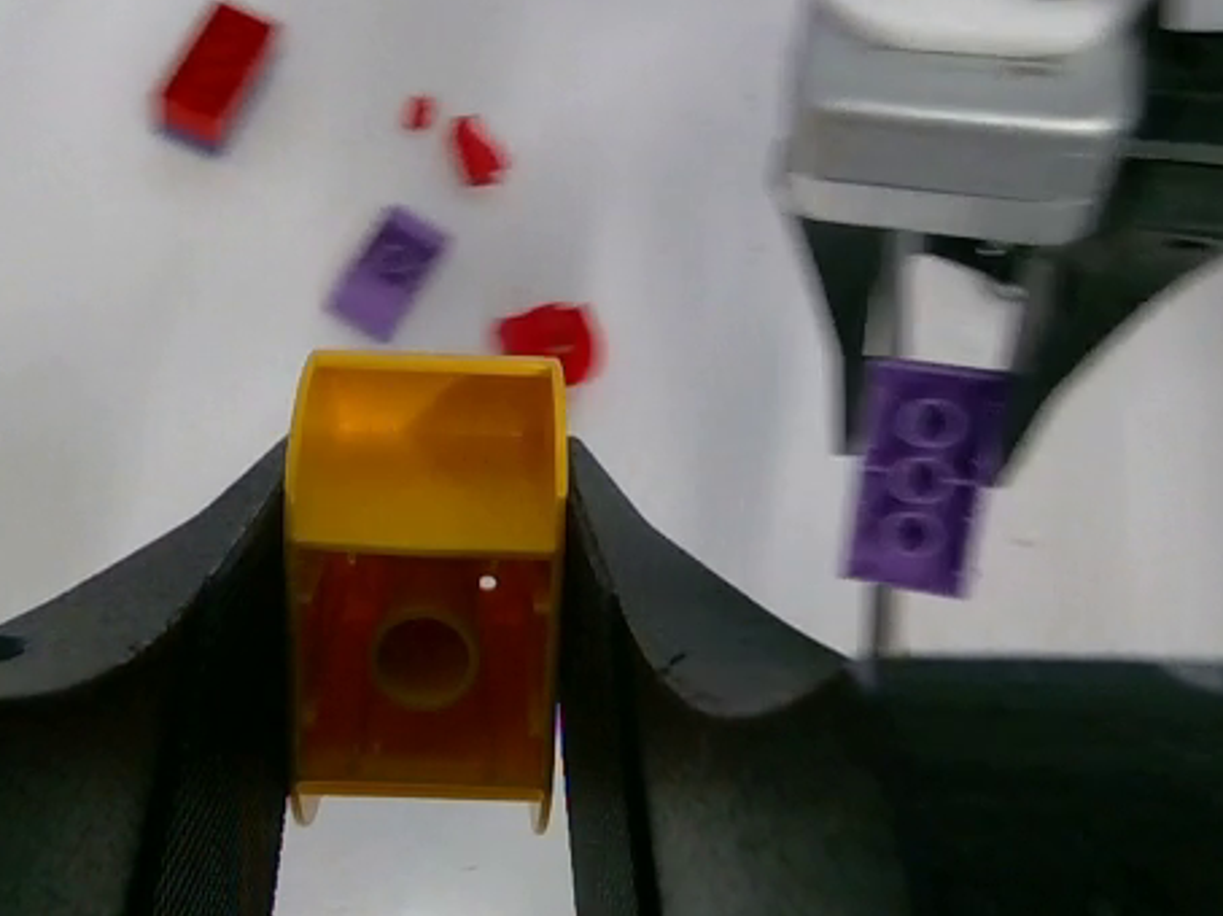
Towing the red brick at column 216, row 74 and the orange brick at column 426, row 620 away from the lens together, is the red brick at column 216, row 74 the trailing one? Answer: No
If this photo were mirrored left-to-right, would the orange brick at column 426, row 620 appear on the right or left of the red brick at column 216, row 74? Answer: Left
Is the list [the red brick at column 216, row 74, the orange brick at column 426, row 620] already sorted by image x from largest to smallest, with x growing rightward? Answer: No
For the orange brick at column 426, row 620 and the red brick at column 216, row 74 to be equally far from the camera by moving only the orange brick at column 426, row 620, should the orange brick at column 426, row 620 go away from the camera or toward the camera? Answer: Away from the camera
